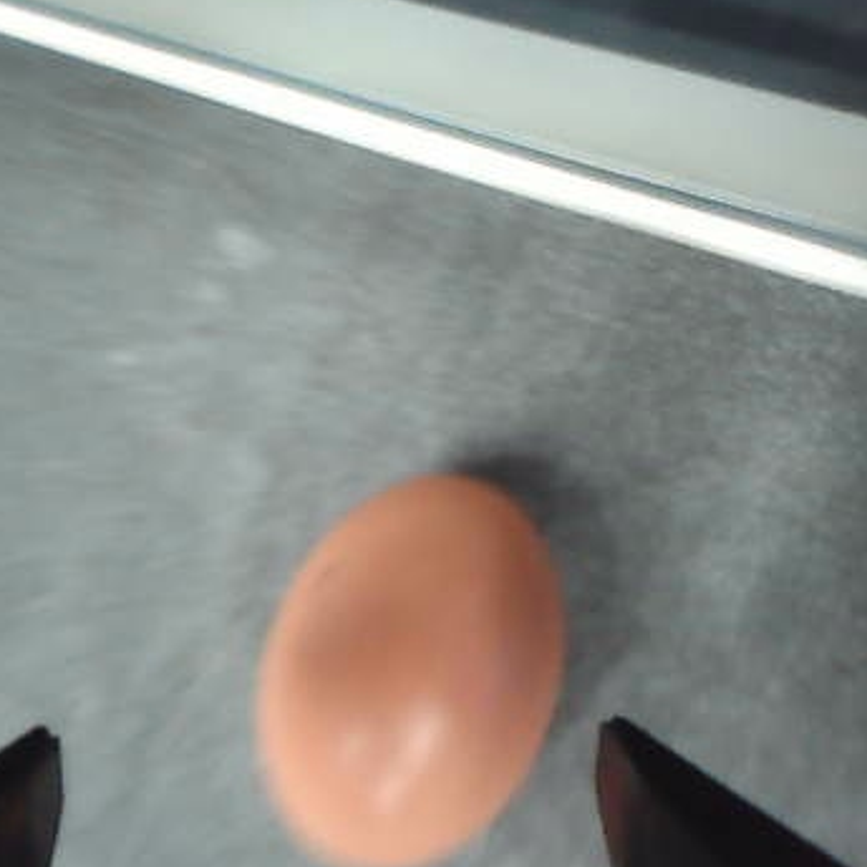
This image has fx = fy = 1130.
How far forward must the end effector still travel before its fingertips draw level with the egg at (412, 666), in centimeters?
3.4 centimeters.
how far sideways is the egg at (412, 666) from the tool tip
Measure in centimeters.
1.1 centimeters to the right.
